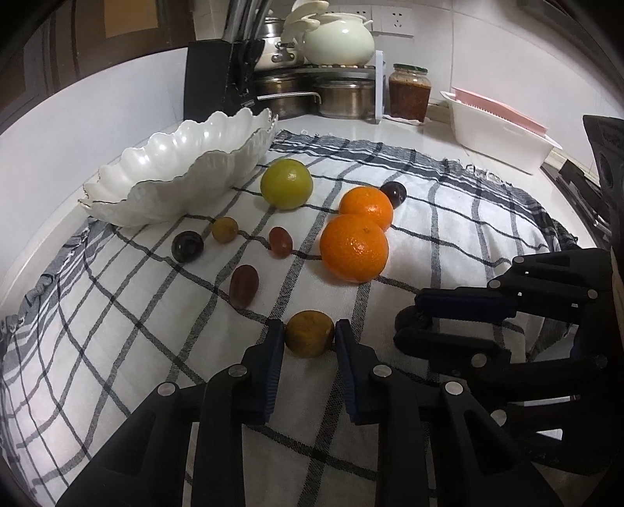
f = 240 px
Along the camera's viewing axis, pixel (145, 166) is 0.305 m out.
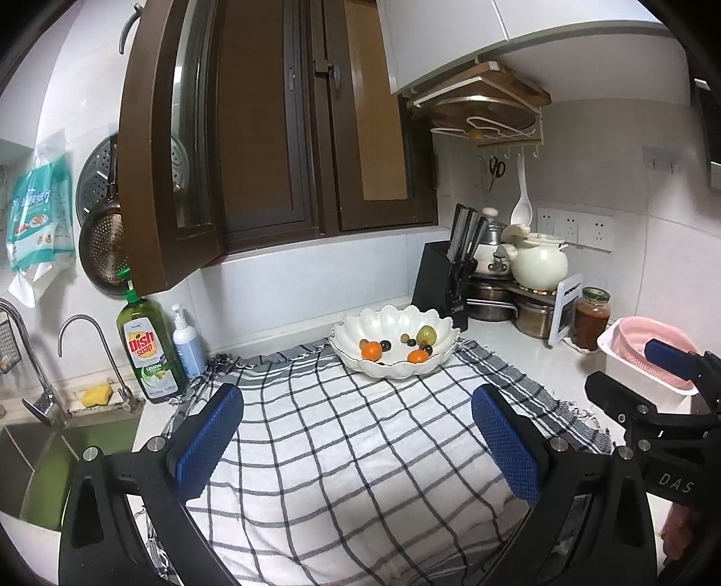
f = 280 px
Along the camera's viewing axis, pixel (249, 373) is 0.581 m out.
